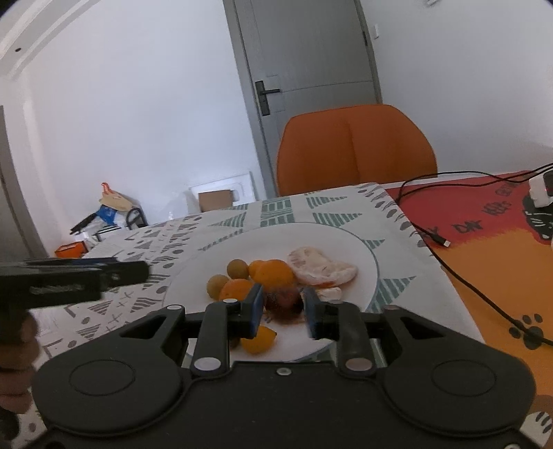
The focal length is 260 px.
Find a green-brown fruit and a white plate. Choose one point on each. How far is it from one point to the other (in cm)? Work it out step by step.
Green-brown fruit: pixel (237, 268), depth ≈ 28.3 cm
White plate: pixel (273, 242), depth ≈ 31.6 cm
Offset across the image ≈ 4.8 cm
Depth offset = 31.6 − 28.3 = 3.3 cm
Distance = √(offset across the image² + depth offset²) = √(4.8² + 3.3²) = 5.8 cm
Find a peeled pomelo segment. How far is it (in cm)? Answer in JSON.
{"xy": [311, 267], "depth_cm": 25.5}
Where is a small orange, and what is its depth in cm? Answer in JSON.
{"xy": [263, 340], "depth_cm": 19.0}
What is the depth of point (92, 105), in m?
1.46
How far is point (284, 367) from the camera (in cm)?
5.7
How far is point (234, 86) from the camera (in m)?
1.48
